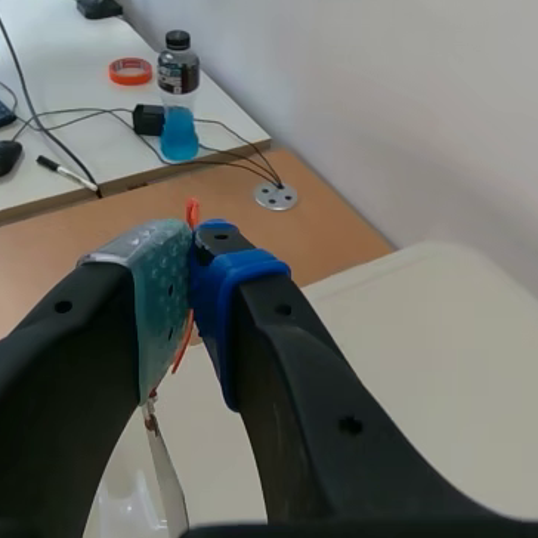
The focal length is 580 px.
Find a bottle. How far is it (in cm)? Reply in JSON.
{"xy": [181, 68], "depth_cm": 91.8}
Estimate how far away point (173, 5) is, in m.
1.352
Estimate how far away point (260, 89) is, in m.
1.126
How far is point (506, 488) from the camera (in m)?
0.407
